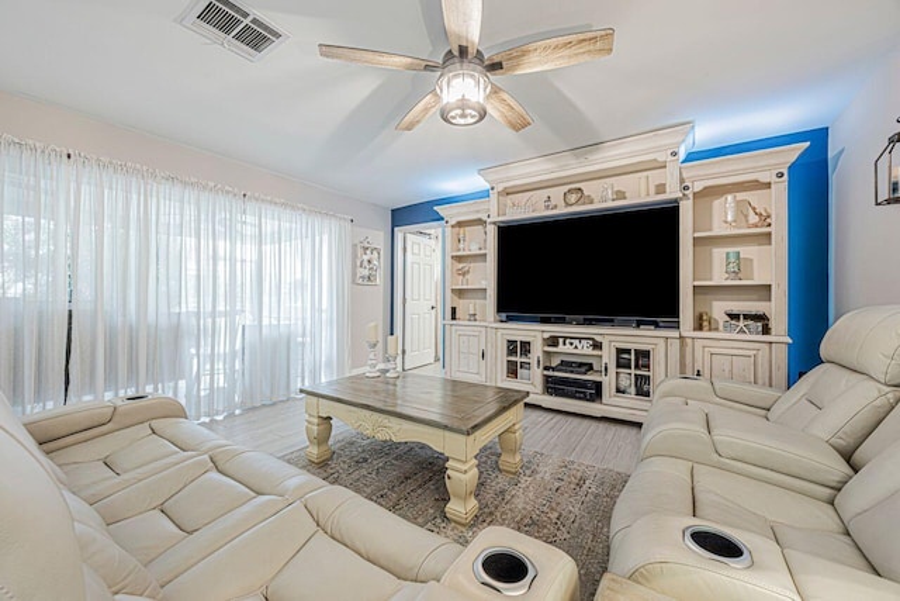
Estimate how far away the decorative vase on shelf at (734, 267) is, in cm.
307.4
